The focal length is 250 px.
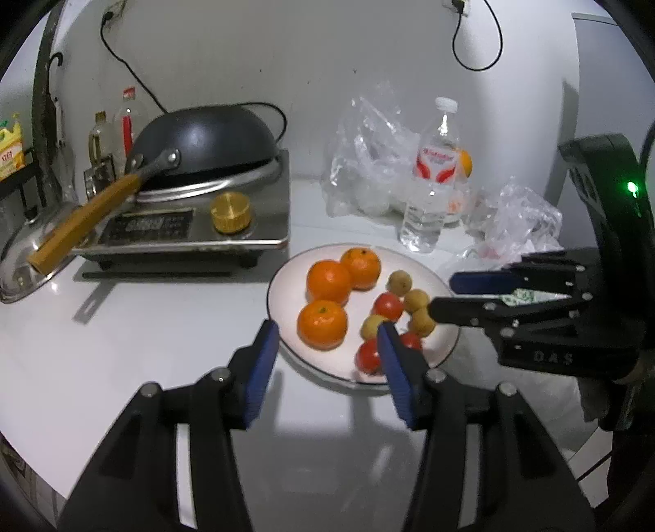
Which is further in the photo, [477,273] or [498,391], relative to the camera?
[477,273]

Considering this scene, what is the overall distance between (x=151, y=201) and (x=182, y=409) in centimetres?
28.1

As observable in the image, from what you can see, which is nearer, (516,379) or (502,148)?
(516,379)

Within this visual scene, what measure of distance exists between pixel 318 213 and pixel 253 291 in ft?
0.740

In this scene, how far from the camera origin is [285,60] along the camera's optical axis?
44.9 centimetres

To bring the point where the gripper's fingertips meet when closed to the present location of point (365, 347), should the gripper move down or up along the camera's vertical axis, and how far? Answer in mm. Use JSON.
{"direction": "down", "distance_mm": 27}

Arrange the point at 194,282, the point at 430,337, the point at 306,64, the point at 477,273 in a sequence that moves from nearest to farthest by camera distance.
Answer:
the point at 477,273
the point at 430,337
the point at 194,282
the point at 306,64

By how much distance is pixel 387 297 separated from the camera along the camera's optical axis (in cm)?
22.0

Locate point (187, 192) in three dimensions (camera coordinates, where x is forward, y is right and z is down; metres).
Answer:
(0.264, -0.169, -0.088)

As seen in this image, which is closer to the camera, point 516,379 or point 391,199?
point 516,379

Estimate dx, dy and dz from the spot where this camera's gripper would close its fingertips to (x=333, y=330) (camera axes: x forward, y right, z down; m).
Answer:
(0.053, 0.006, 0.014)

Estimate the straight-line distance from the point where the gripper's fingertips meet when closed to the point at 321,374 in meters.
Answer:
0.044

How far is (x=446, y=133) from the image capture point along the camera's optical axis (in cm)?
26.9

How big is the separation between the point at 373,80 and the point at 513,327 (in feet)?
2.069

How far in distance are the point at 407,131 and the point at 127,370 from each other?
1.496ft

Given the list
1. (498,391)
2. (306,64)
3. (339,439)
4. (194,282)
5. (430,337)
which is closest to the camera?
(498,391)

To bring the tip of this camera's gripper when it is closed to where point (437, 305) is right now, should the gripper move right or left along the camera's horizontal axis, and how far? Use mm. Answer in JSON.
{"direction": "right", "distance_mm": 75}

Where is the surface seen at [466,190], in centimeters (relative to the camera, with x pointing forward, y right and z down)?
(42.0, 27.3, -14.5)

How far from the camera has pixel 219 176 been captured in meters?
0.303

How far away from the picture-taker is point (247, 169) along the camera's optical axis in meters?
0.341

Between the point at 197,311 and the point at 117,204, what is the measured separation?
0.525ft

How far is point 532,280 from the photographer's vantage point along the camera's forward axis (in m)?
0.134

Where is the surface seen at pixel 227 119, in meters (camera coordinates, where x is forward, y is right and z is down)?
(0.328, -0.155, -0.230)

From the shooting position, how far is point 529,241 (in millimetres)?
303

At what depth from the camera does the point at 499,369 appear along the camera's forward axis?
18.4 cm

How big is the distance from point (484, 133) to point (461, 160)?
213mm

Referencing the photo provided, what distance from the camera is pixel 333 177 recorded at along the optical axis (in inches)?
15.39
